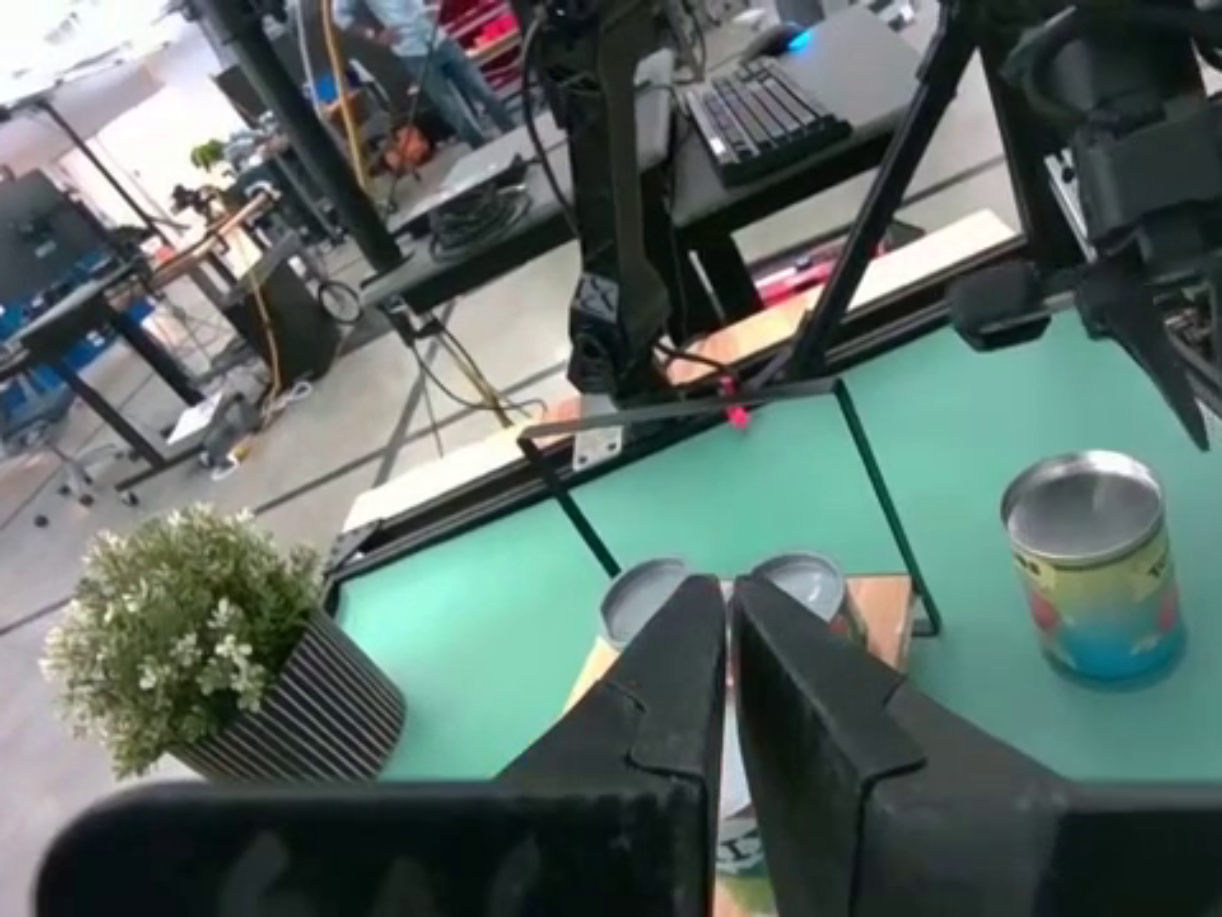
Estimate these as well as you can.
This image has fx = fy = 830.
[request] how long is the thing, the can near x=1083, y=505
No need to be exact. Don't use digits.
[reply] eleven centimetres
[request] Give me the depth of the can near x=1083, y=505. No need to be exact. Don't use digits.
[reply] thirty-seven centimetres
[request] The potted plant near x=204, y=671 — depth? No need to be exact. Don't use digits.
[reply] fifty centimetres
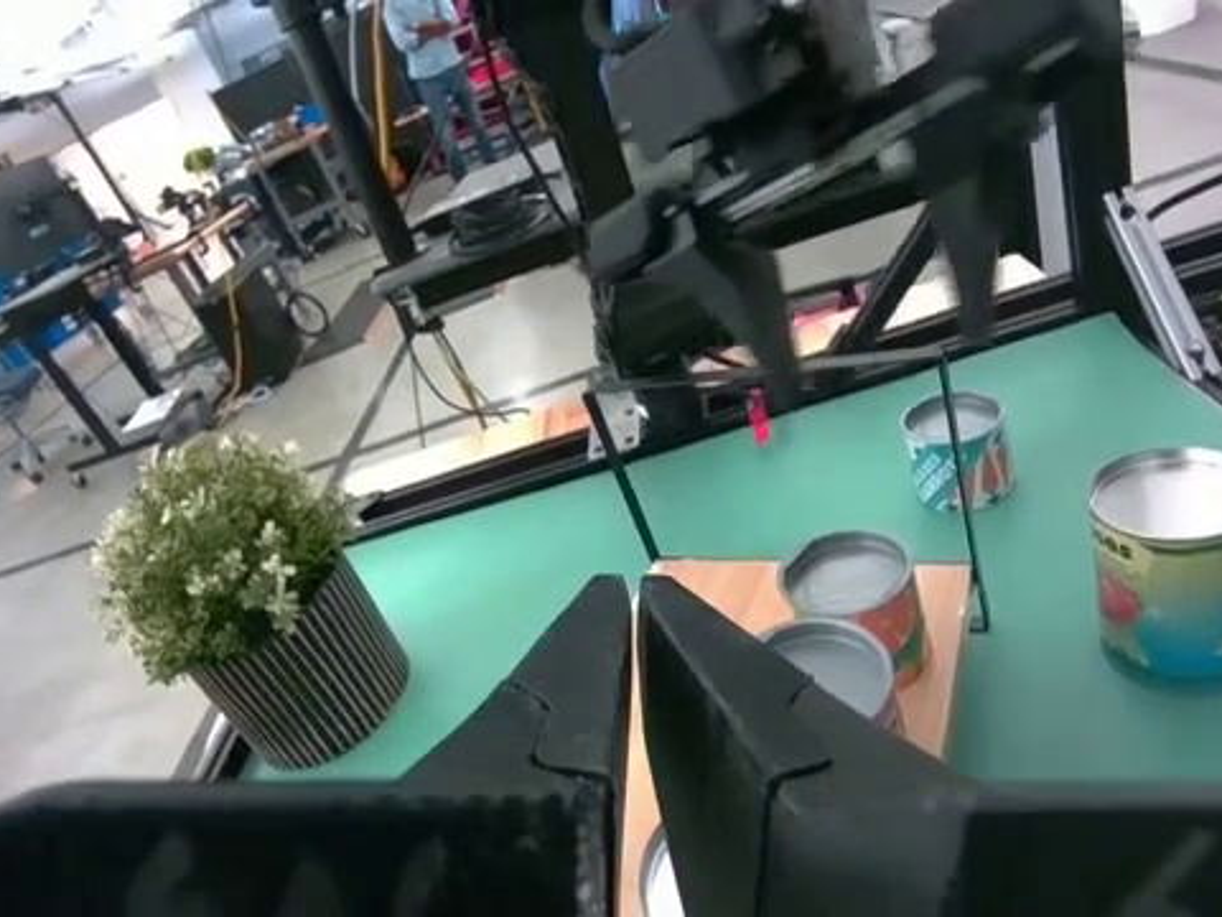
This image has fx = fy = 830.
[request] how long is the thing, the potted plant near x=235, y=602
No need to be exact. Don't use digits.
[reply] twenty-three centimetres
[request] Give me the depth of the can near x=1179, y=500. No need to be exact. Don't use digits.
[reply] thirty-six centimetres
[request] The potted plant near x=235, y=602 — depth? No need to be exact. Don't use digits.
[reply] fifty-one centimetres
